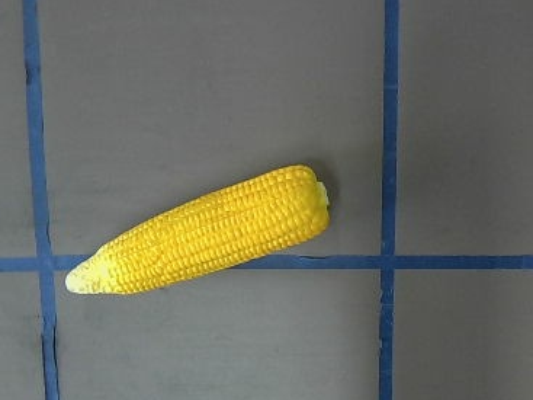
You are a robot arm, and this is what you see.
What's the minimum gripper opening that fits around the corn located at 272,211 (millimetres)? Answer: 47 millimetres
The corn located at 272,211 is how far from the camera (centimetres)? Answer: It's roughly 42.2 centimetres from the lens.
